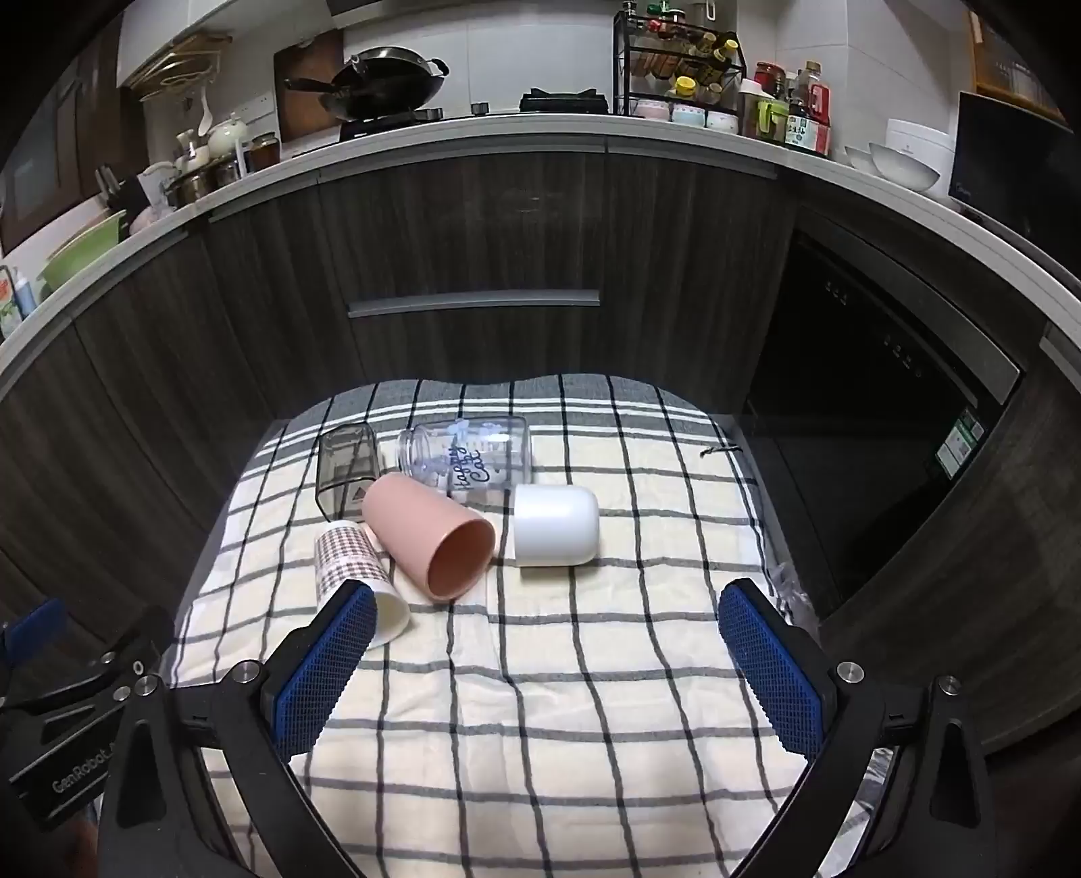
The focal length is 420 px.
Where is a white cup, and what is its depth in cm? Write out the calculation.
Pixel: (557, 519)
Edges: (513, 525), (598, 525)
Span in the image = 598 - 513 = 85 px
True span ≈ 6.5 cm
Depth = focal length × true span / span in the image = 420 × 6.5 / 85 = 32.1 cm
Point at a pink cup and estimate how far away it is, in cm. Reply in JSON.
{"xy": [440, 541], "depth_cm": 28.3}
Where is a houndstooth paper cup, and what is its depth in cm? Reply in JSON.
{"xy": [343, 547], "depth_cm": 29.6}
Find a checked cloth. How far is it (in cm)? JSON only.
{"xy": [561, 720], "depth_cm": 25.6}
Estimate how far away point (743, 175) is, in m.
0.626
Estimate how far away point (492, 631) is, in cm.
30.9
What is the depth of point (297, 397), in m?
1.055
